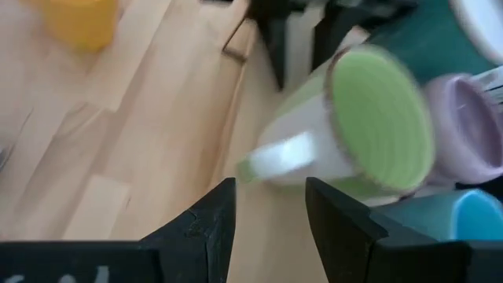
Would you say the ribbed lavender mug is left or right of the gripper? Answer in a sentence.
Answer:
For the ribbed lavender mug, it's right.
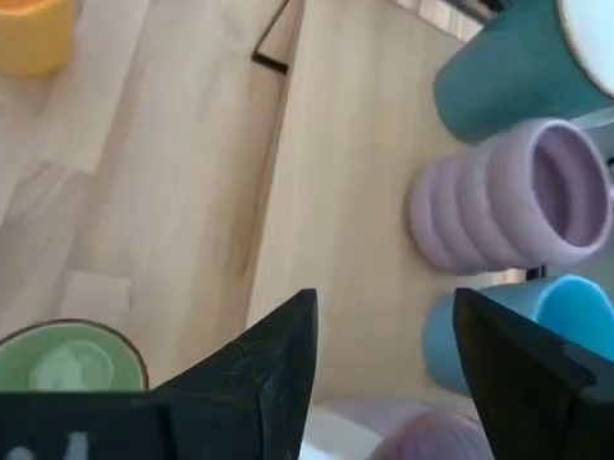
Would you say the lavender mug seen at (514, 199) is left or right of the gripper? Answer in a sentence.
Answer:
For the lavender mug seen at (514, 199), it's right.
